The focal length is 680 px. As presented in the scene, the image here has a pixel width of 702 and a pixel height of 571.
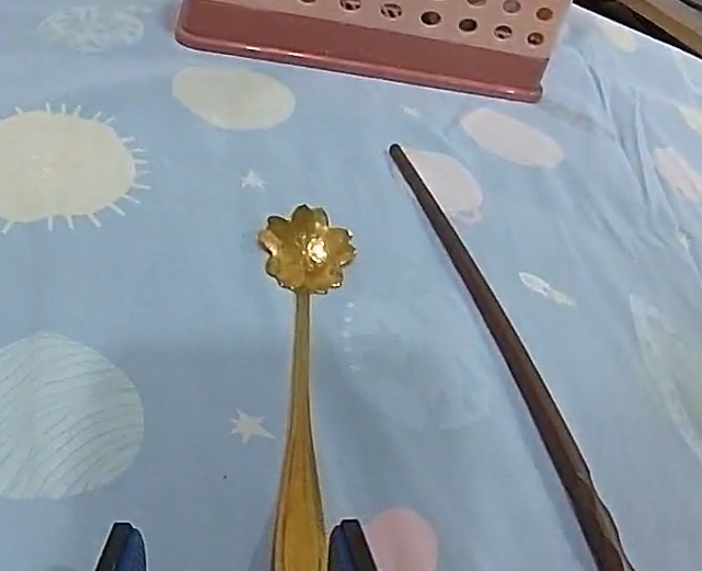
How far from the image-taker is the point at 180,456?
14.5 centimetres

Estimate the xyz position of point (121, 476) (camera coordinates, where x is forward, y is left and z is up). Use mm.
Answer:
(138, 50, -42)

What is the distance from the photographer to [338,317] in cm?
18.9

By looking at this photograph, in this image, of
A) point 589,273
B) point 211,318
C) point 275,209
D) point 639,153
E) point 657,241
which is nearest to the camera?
point 211,318

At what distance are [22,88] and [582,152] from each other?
0.245m

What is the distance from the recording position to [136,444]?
144mm

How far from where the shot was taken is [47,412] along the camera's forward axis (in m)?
0.144

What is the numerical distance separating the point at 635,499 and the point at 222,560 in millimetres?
115

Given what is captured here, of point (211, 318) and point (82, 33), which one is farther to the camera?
point (82, 33)

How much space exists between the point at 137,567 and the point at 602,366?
0.510ft

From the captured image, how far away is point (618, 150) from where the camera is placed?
317mm

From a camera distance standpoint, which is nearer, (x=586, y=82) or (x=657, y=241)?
(x=657, y=241)

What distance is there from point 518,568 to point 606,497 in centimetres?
3.8

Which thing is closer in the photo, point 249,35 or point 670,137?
point 249,35

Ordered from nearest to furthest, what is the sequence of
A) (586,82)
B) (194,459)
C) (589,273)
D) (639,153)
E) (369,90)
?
1. (194,459)
2. (589,273)
3. (369,90)
4. (639,153)
5. (586,82)

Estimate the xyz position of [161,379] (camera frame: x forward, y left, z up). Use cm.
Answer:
(15.9, 4.6, -2.3)

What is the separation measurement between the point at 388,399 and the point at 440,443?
0.058 feet

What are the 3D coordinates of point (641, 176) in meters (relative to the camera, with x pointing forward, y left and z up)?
(0.304, -0.142, 0.055)

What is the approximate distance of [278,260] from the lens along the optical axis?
0.193 meters

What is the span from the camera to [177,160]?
0.222m

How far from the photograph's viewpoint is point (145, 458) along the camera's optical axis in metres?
0.143

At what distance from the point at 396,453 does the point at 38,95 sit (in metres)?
0.188

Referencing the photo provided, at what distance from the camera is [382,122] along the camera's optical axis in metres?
0.270
